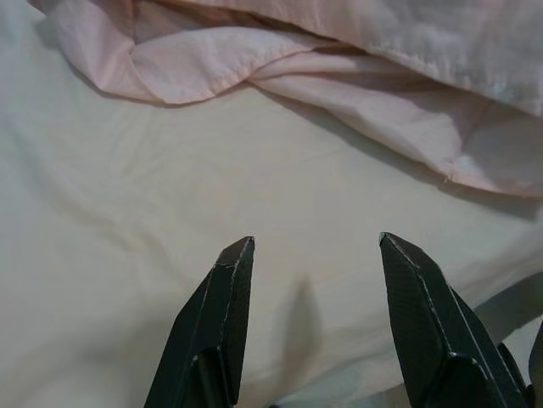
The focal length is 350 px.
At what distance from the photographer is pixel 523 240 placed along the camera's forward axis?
7.30 inches

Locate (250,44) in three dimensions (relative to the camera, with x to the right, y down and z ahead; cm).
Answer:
(-1.5, -10.4, 22.7)

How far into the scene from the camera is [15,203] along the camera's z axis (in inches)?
8.81

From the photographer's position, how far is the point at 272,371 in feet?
0.586

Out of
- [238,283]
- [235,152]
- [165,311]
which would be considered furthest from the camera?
[235,152]

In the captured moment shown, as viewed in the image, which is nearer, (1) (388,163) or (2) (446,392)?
(2) (446,392)

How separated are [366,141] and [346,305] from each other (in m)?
0.097

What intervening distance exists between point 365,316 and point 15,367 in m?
0.183

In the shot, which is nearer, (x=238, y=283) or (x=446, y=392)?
(x=446, y=392)

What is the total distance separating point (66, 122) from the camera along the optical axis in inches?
9.73

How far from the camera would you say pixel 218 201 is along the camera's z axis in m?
0.209

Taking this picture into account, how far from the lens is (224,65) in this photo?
0.767 feet

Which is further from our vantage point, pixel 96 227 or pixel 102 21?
pixel 102 21

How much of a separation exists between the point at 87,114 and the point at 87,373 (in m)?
0.171

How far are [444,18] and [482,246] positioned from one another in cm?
11.8

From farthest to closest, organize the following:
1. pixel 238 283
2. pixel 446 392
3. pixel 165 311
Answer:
pixel 165 311 → pixel 238 283 → pixel 446 392

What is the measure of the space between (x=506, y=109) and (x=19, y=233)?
0.929 feet

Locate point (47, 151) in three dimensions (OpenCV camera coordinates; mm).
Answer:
(-156, -36, 238)

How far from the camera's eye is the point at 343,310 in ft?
0.592

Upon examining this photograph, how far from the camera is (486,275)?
18.9 cm

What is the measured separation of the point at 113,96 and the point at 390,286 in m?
0.238

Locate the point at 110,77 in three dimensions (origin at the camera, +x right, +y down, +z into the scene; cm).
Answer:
(-11.8, -9.2, 25.2)

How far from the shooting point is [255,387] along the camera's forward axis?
0.593ft
